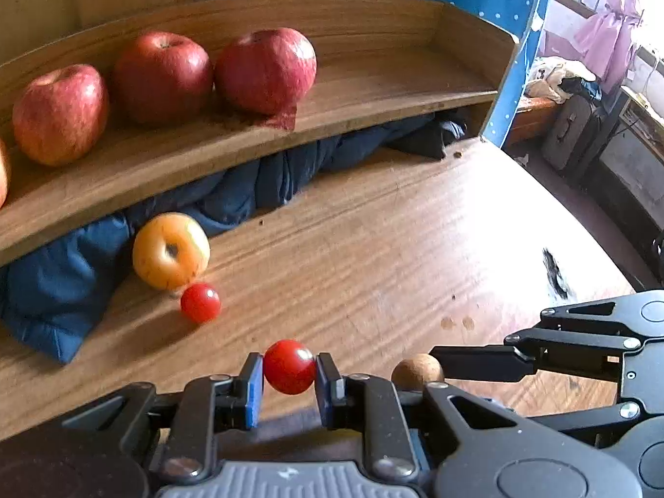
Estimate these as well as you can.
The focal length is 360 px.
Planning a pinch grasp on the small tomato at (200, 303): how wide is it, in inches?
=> approx. 0.9 in
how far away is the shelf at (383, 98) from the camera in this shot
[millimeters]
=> approx. 257 mm
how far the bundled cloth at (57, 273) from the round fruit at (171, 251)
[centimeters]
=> approx. 7.2 cm
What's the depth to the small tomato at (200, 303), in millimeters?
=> approx. 200 mm
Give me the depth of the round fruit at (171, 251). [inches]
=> approx. 7.9 in
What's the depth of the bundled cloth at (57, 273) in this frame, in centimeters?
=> approx. 18.1 cm
